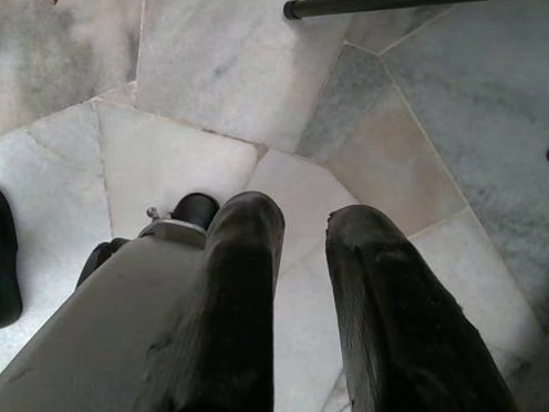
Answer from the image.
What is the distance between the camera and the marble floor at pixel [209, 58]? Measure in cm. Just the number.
62.1
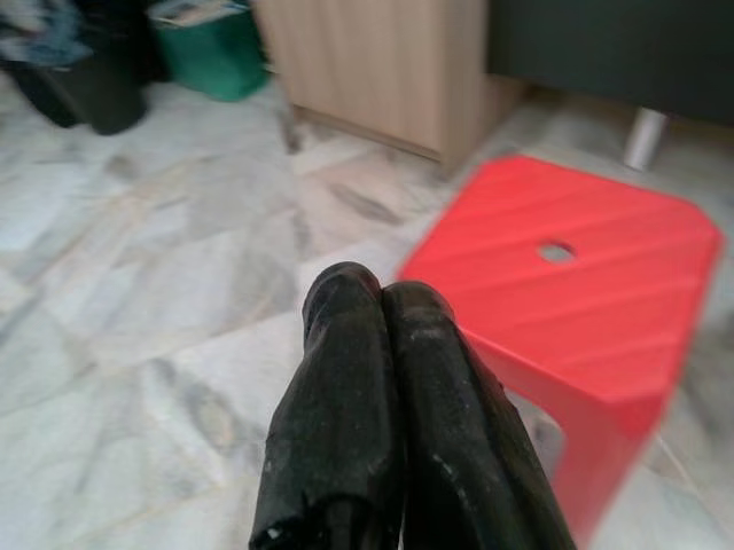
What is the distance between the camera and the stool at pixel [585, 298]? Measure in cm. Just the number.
43.4
